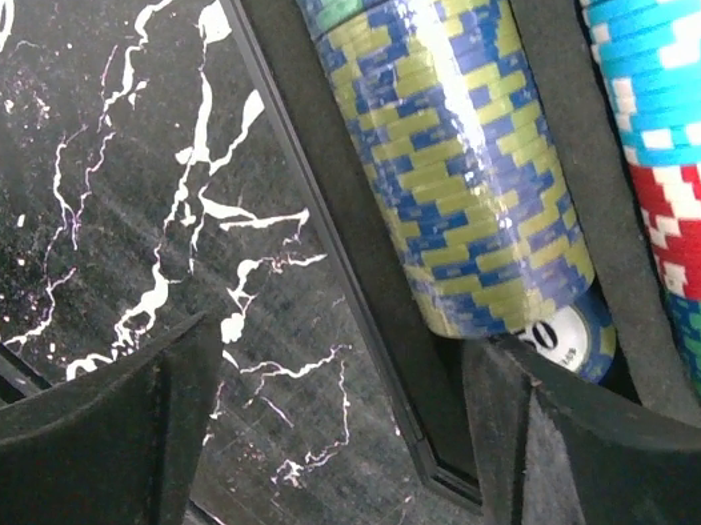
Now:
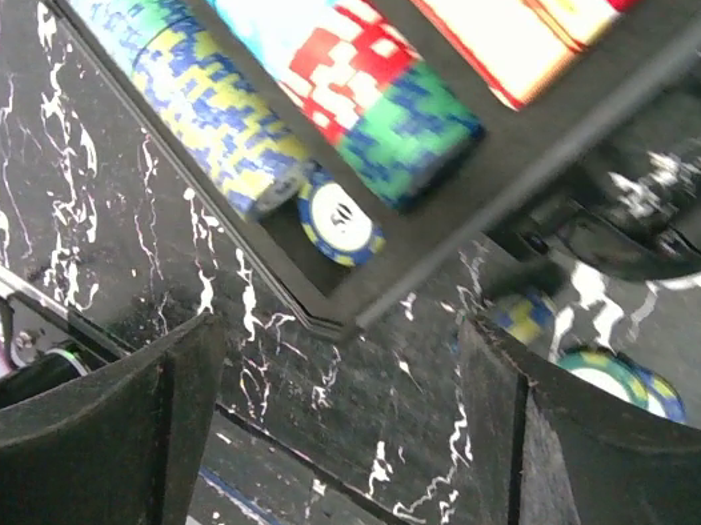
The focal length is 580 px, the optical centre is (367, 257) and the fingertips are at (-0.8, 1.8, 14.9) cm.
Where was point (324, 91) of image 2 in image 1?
out of view
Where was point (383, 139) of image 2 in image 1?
out of view
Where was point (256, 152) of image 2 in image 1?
[544, 257]
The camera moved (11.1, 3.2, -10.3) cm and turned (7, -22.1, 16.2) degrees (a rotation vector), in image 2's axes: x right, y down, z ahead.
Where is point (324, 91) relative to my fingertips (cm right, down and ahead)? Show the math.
Same point in image 1: out of view, so can't triangulate
Depth ≈ 16.6 cm
Right of the camera = (x - centre x) · depth / focal length = (324 - 367) · 16.6 / 580 = -1.2 cm
Down from the camera = (y - centre y) · depth / focal length = (91 - 257) · 16.6 / 580 = -4.8 cm
From the fingertips = (right, down, depth) - fingertips = (-1.2, -4.8, 16.6) - (-0.8, 1.8, 14.9) = (-0.4, -6.6, 1.7) cm
If I closed now, would that point be between the fingertips? no
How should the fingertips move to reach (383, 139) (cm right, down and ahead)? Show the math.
Same point in image 1: out of view, so can't triangulate
Depth ≈ 16.2 cm
Right of the camera = (x - centre x) · depth / focal length = (383 - 367) · 16.2 / 580 = 0.4 cm
Down from the camera = (y - centre y) · depth / focal length = (139 - 257) · 16.2 / 580 = -3.3 cm
From the fingertips = (right, down, depth) - fingertips = (0.4, -3.3, 16.2) - (-0.8, 1.8, 14.9) = (1.2, -5.1, 1.3) cm
If I closed now, would that point be between the fingertips? no
